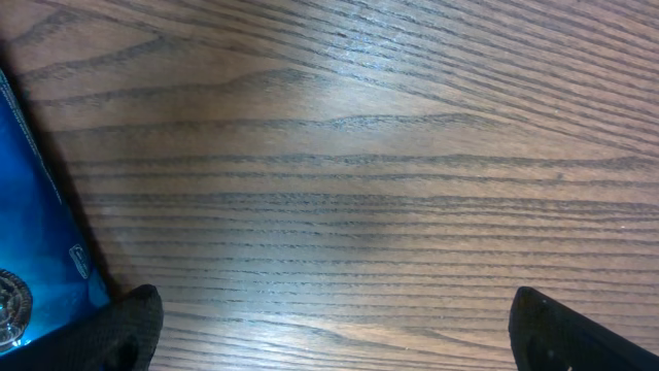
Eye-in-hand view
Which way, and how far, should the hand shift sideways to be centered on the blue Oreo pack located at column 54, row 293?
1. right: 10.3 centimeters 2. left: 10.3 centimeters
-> 2.
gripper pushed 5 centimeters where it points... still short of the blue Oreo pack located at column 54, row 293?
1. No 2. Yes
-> 1.
